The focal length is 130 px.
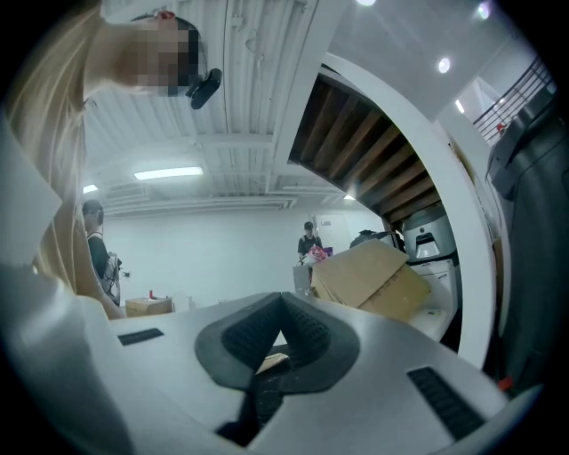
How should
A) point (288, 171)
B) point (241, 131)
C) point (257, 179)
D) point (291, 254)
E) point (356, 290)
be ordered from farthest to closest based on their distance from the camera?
point (291, 254), point (257, 179), point (288, 171), point (241, 131), point (356, 290)

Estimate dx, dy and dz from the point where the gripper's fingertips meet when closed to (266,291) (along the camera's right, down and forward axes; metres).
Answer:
(-0.368, 1.305, 2.509)

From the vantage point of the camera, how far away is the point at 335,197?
3308 millimetres

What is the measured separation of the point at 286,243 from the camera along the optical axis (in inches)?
119.74

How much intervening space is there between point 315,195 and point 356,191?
56.41 inches

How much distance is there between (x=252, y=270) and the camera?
8.853 feet

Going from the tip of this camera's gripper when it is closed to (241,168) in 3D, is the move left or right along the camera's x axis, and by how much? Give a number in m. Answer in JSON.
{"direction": "left", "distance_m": 0.795}

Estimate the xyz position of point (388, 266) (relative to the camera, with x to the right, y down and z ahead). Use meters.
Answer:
(0.529, 0.207, 0.571)

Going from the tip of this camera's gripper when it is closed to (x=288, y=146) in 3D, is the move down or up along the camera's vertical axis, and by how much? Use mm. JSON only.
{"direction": "up", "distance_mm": 1152}

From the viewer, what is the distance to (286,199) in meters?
2.939

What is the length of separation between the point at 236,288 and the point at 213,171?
7.427 ft

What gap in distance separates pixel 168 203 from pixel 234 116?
2.170 m

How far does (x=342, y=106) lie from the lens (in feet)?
3.842

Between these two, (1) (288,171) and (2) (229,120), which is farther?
(1) (288,171)

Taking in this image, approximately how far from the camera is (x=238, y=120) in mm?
1457

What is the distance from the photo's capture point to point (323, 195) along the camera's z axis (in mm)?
3310

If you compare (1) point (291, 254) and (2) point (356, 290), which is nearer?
(2) point (356, 290)

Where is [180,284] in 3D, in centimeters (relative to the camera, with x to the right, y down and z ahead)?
(-217.9, 123.8, 226.3)

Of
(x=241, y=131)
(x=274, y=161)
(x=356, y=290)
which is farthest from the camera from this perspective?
(x=274, y=161)

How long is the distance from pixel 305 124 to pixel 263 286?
2.932 metres

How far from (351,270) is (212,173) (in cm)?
239.0

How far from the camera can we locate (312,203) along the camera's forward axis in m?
3.556

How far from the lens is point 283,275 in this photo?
2792mm

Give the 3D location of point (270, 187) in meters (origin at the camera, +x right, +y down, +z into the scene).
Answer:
(-0.263, -0.746, 2.525)

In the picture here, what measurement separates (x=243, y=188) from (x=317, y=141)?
6.346ft

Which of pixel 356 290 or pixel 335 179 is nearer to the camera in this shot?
pixel 356 290

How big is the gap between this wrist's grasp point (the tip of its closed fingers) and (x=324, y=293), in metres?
0.570
